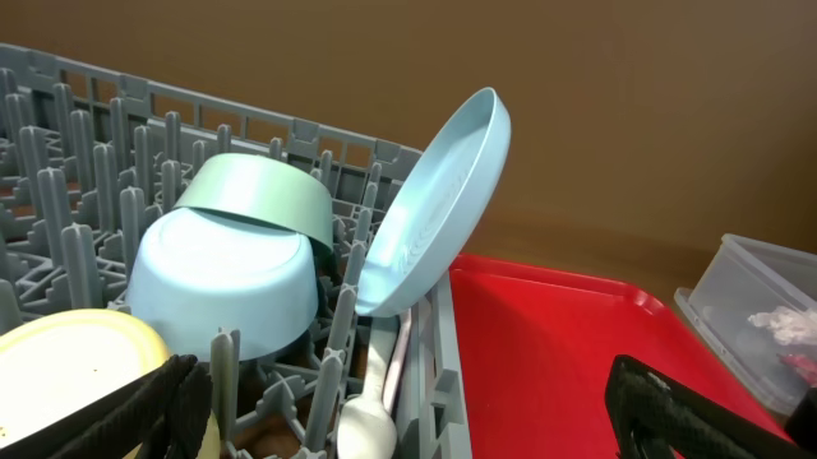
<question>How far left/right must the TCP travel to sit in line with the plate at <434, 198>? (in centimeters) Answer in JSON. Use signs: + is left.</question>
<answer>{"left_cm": -2.2}</answer>
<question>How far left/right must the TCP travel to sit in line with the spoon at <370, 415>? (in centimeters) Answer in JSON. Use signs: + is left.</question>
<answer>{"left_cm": 2.0}</answer>
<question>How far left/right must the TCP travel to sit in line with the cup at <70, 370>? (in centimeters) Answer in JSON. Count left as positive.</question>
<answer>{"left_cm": 10.4}</answer>
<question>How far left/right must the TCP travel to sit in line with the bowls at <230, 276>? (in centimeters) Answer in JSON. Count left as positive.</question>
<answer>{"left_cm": 9.7}</answer>
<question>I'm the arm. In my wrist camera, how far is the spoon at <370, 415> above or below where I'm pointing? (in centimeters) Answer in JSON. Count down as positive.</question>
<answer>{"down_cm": 11.2}</answer>
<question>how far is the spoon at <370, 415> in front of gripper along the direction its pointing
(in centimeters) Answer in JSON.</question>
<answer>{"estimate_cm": 8.2}</answer>
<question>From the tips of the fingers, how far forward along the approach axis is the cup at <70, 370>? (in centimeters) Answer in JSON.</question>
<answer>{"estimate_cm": 2.4}</answer>
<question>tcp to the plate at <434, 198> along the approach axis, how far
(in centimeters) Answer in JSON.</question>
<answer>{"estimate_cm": 26.3}</answer>
